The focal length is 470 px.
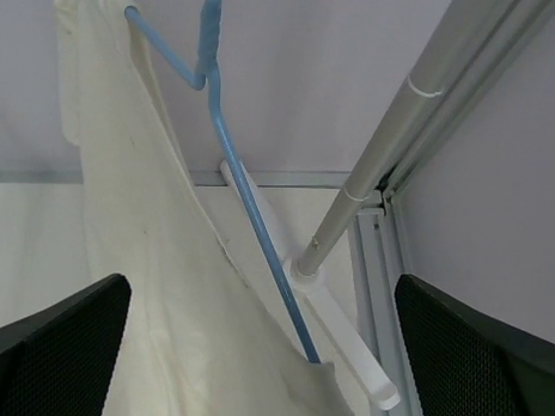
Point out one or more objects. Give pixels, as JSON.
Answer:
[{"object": "shirt", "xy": [156, 289]}, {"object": "blue hanger wire", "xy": [227, 145]}]

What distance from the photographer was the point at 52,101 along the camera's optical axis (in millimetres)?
504

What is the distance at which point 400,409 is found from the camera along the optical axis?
569 millimetres

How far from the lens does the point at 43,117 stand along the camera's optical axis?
528 millimetres

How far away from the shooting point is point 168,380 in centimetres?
52.6

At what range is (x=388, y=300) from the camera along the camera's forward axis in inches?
25.04

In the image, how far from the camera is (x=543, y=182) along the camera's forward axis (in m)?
0.425

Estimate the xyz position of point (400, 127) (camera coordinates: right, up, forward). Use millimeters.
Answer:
(76, 50, 292)

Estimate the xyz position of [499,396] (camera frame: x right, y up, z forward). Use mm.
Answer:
(40, -34, 83)

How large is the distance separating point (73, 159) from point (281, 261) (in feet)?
0.993

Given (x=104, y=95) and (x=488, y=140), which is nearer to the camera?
(x=104, y=95)

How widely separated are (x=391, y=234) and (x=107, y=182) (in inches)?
16.53

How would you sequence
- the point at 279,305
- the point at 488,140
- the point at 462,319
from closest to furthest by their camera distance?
the point at 462,319, the point at 488,140, the point at 279,305

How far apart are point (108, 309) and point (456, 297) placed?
507 millimetres

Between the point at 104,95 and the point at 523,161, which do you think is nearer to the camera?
the point at 104,95

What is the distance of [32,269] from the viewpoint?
1.839 feet

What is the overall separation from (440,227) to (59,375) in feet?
1.831

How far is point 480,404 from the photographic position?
0.090 metres
